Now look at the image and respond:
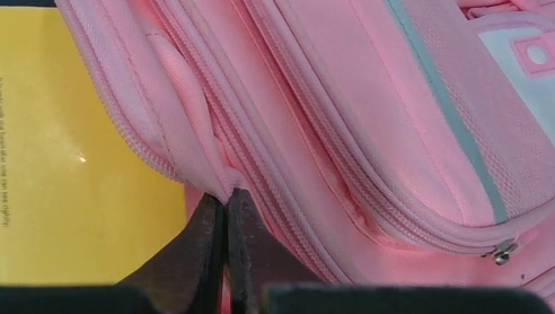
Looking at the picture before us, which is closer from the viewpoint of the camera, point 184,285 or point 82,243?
point 184,285

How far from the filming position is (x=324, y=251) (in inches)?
6.19

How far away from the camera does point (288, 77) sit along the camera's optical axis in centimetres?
16.6

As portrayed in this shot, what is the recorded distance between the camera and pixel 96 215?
21.0 centimetres

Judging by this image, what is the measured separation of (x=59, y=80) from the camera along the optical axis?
0.707 feet

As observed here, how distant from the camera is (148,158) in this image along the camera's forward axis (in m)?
0.140

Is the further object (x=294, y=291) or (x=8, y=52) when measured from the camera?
(x=8, y=52)

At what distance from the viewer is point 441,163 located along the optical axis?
0.565 feet

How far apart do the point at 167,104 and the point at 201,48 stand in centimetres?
2.7

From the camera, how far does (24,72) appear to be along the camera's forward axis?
0.211 meters

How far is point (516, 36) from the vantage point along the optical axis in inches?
11.52

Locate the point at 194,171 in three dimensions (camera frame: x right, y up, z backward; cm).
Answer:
(-2.4, -0.4, -14.1)

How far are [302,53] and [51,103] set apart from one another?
0.401 ft

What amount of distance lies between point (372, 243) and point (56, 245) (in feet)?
0.431

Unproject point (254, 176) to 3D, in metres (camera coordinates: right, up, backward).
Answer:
(-0.008, -0.006, -0.156)

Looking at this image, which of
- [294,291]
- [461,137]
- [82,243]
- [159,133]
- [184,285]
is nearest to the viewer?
[294,291]

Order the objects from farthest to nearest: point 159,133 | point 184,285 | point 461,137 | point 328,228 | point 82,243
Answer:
point 82,243, point 461,137, point 328,228, point 159,133, point 184,285

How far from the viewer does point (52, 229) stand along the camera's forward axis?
20.4 centimetres

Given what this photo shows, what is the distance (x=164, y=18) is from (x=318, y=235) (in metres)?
0.089

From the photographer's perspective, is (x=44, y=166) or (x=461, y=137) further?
(x=44, y=166)

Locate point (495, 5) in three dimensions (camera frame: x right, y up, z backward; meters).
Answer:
(0.135, 0.095, -0.315)

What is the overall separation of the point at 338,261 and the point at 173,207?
0.292 feet

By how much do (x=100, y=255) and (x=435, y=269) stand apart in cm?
13.6
